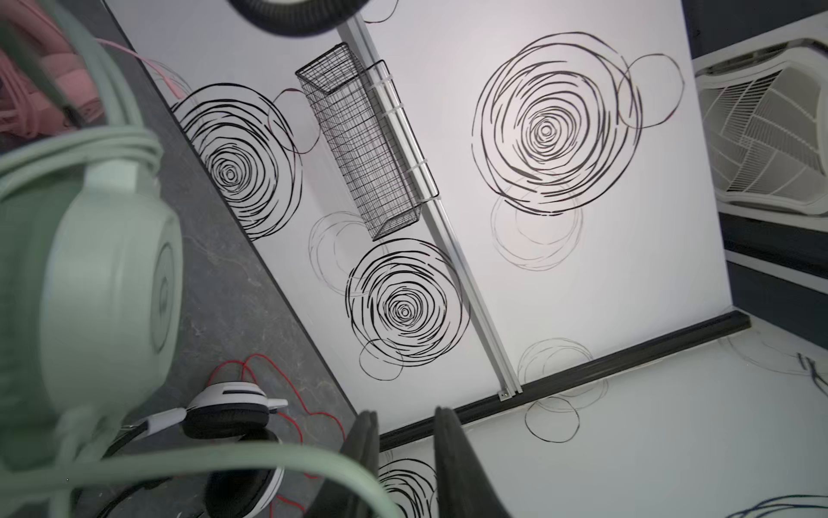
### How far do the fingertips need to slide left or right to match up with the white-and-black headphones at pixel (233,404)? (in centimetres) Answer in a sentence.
It comes to 21.4 cm to the left.

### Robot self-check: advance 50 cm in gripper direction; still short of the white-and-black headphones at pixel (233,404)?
no

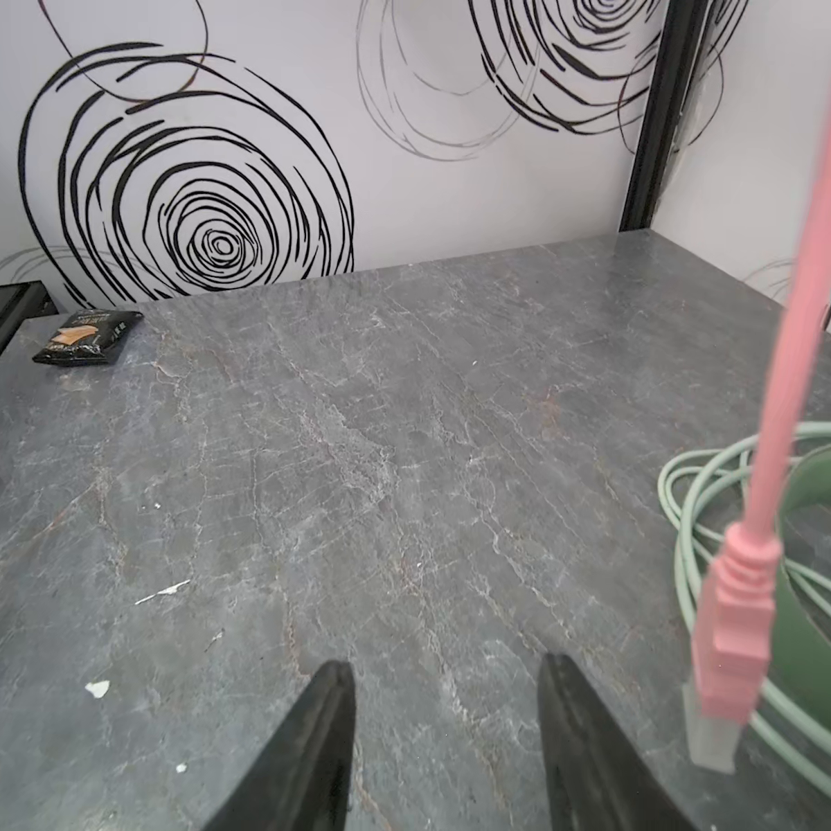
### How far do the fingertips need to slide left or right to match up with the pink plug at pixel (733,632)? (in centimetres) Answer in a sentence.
It comes to 4.8 cm to the right.

